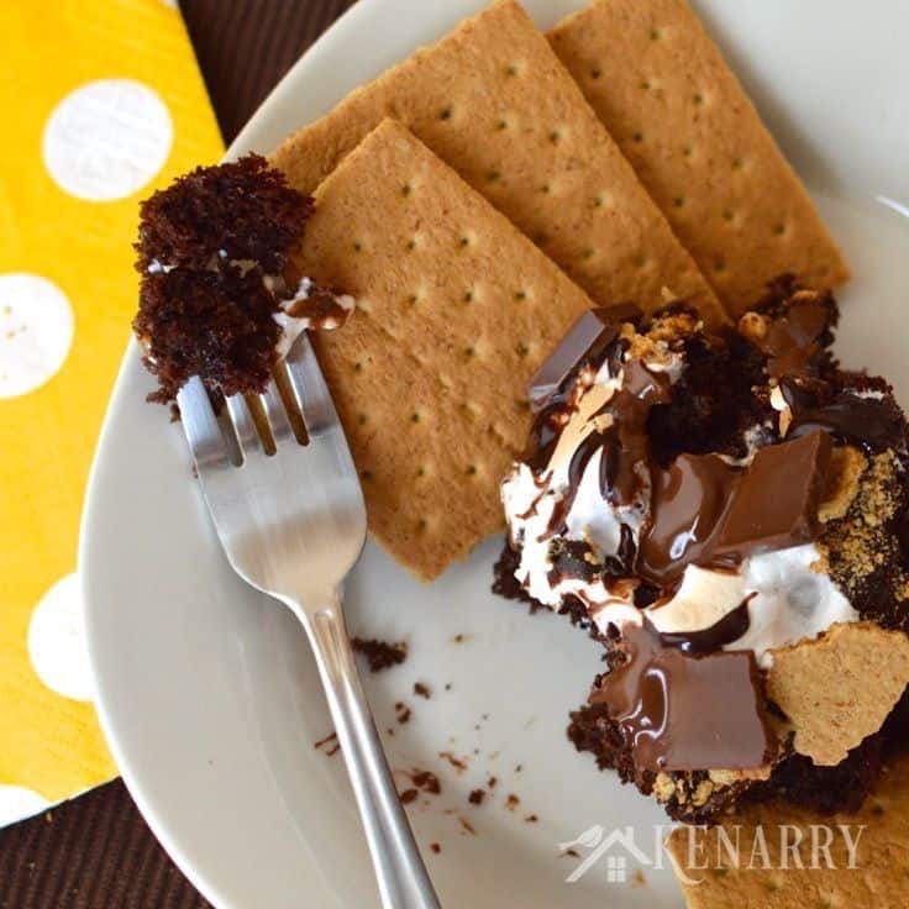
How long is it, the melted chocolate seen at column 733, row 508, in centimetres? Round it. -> Around 3 centimetres
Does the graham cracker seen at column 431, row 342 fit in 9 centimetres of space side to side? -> Yes
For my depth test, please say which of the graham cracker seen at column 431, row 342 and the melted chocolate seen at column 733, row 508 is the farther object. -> The graham cracker
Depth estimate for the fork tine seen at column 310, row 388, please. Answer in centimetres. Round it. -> Around 32 centimetres
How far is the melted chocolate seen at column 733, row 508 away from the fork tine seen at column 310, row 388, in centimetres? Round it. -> Around 9 centimetres
